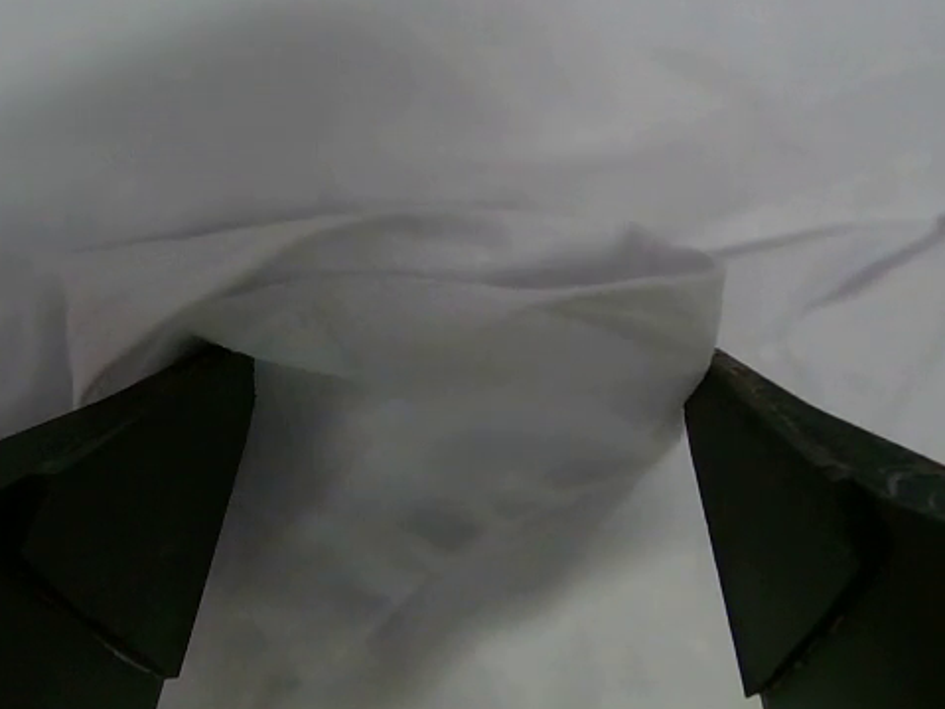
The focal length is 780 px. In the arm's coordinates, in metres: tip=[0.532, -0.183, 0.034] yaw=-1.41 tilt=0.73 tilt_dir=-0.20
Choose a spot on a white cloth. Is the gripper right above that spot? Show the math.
White cloth: at (468, 289)
Spot straight below the gripper: (458, 355)
Gap right in the image ≈ 0.002 m
Gap up in the image ≈ 0.013 m
Image right, in the arm's axes = (cos(yaw), sin(yaw)) = (cos(-1.41), sin(-1.41)) = (0.160, -0.987)
Image up, in the arm's axes = (-sin(yaw), cos(yaw)) = (0.987, 0.160)
Move = gap right × image right + gap up × image up = 0.002 × (0.160, -0.987) + 0.013 × (0.987, 0.160) = (0.013, 0.000) m
Target = tip + move = (0.532, -0.183) + (0.013, 0.000) = (0.545, -0.183) m
Distance to move = √(0.013² + 0.000²) = 0.013 m
Lined up (within 0.02 m)? 0.013 < 0.02, so yes
